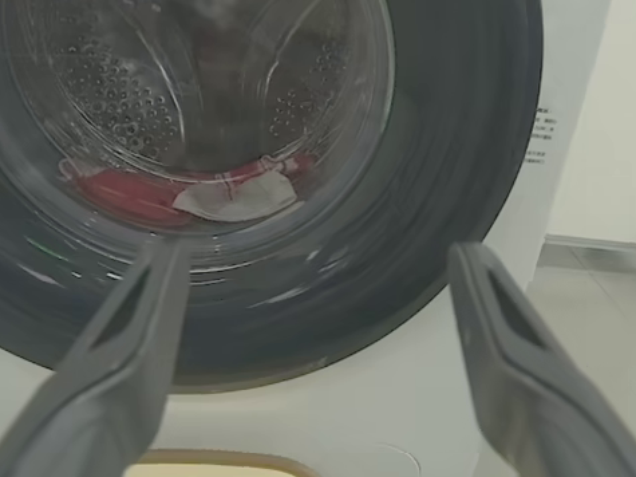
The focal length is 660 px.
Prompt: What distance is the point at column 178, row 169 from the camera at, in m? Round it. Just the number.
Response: 0.54

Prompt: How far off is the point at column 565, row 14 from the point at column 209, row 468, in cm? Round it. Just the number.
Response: 46

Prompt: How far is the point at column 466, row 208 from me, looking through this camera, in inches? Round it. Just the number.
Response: 18

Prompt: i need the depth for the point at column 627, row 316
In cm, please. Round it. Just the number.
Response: 116

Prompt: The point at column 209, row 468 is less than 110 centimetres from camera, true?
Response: Yes.

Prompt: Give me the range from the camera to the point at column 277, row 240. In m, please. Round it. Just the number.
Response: 0.52

